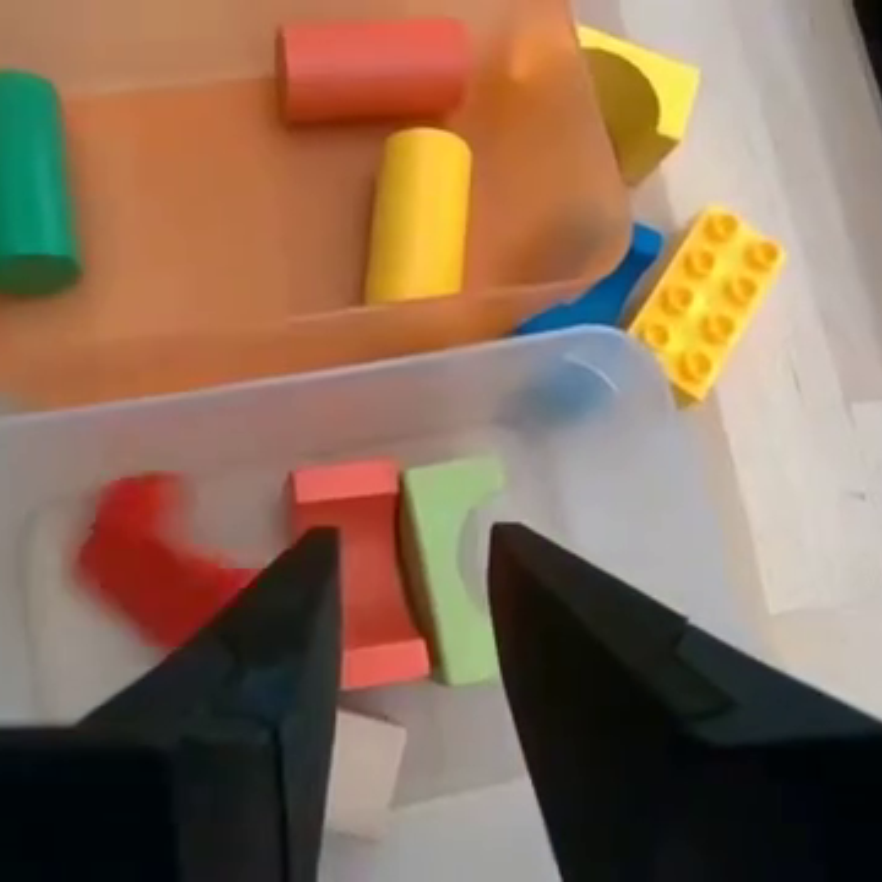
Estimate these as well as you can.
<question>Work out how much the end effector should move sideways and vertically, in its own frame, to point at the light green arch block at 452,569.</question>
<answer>right: 22 mm; down: 55 mm</answer>
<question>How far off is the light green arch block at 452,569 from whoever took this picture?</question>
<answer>about 221 mm</answer>
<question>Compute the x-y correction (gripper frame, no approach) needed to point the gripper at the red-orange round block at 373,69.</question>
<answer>right: 2 mm; up: 78 mm</answer>
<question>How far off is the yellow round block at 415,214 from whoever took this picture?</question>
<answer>about 246 mm</answer>
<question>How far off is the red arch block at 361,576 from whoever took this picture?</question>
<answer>about 234 mm</answer>
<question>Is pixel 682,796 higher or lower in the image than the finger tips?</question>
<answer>lower</answer>
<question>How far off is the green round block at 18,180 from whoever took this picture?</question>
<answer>about 231 mm</answer>
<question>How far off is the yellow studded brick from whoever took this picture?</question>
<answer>about 260 mm</answer>
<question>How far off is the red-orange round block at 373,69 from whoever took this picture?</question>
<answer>about 256 mm</answer>
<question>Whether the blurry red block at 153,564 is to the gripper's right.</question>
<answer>no</answer>
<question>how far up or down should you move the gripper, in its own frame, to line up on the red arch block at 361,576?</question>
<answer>down: 63 mm</answer>
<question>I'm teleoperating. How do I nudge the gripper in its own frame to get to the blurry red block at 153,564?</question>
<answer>left: 62 mm; down: 56 mm; forward: 105 mm</answer>
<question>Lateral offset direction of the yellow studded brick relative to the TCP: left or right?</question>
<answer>right</answer>
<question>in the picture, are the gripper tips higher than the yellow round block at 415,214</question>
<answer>no</answer>
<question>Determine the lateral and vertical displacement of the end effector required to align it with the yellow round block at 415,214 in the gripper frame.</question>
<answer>right: 14 mm; up: 35 mm</answer>
